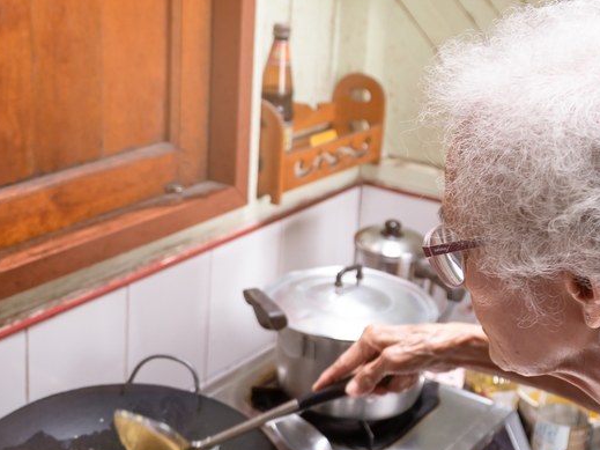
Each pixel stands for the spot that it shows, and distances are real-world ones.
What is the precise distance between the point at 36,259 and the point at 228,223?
0.55 metres

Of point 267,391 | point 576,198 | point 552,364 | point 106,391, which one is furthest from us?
point 267,391

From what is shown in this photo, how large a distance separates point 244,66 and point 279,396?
0.59 meters

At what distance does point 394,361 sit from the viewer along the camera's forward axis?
1.44 meters

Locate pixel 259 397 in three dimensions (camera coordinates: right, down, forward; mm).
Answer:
(-70, 296, 1716)

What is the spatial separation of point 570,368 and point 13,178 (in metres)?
0.87

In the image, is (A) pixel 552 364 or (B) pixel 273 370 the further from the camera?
(B) pixel 273 370

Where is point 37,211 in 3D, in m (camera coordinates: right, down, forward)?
(-0.40, -0.02, 1.51)

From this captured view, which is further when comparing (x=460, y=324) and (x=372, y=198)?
(x=372, y=198)

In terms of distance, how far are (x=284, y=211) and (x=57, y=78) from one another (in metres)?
0.69

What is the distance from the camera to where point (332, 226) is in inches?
90.4

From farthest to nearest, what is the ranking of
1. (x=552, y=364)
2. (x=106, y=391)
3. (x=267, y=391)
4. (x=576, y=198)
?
(x=267, y=391) → (x=106, y=391) → (x=552, y=364) → (x=576, y=198)

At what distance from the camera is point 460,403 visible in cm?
172

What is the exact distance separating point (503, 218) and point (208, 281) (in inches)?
41.8

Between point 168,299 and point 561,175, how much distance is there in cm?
105

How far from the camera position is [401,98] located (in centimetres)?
234

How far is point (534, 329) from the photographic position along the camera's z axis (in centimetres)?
97

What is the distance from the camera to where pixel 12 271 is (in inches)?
55.7

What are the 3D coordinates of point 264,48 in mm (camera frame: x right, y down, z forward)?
(-73, -346, 1984)

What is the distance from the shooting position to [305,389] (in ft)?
5.37

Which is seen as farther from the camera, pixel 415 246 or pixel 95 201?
pixel 415 246

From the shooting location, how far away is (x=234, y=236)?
6.34ft

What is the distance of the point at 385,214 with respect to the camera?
7.79 ft
